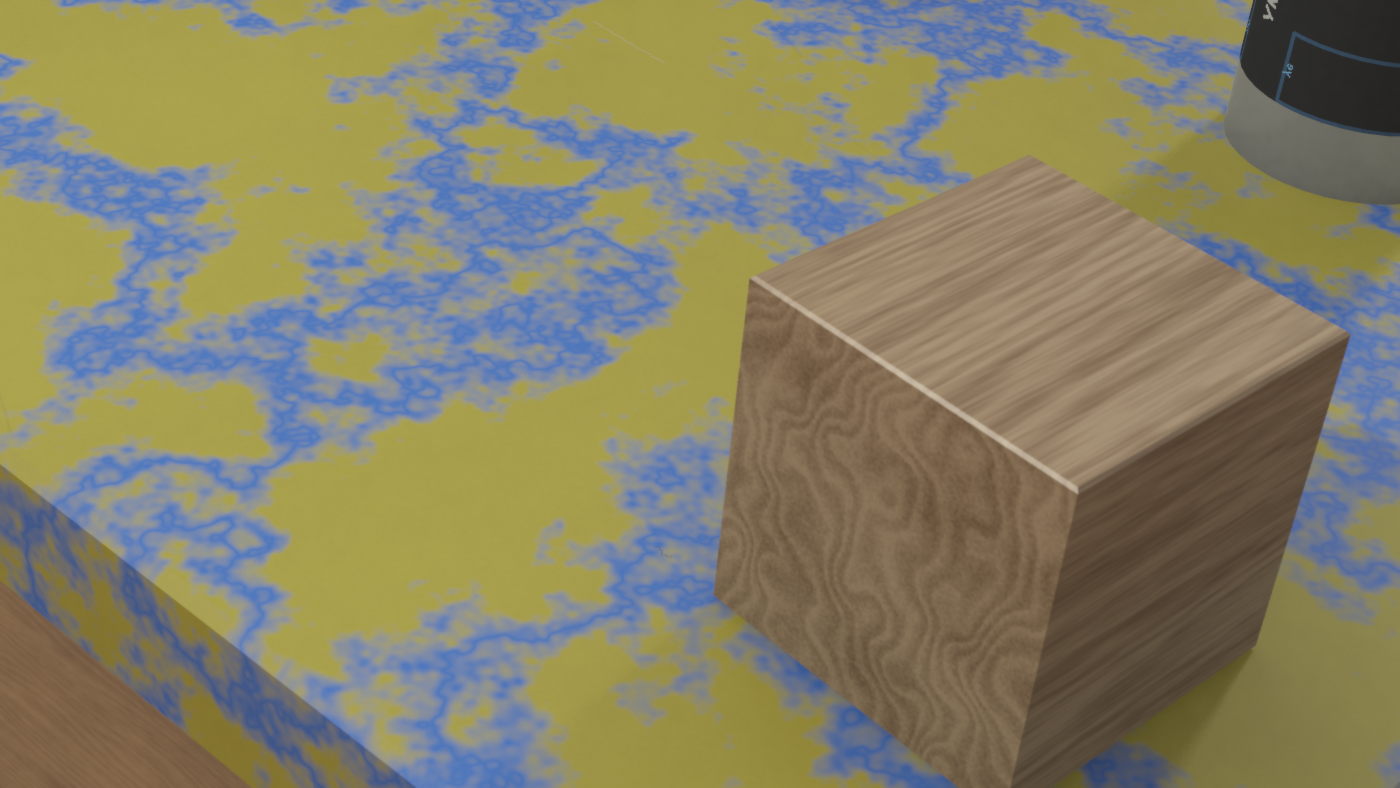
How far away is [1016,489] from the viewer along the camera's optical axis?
0.888 ft

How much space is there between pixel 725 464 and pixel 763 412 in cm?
5.1

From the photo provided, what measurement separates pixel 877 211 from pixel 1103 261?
117mm

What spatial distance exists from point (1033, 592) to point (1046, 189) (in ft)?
0.226

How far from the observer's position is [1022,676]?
0.282 meters

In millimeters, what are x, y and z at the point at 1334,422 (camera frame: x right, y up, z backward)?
(105, -5, -376)

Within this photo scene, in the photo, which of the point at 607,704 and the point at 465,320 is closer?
the point at 607,704

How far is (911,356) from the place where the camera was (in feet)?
0.926

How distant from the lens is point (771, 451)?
0.304 meters

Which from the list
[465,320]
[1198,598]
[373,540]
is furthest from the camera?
[465,320]

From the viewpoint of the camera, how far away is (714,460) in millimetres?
353

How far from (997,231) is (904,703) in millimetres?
65

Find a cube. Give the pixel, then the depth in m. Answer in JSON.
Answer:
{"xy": [1016, 469], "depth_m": 0.269}

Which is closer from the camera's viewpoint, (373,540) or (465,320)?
(373,540)

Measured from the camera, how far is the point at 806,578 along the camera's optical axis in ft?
1.012

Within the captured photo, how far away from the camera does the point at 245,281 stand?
0.383m

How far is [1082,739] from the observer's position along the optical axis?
0.985 ft

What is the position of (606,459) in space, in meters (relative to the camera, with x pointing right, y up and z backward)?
(-0.015, -0.010, -0.351)
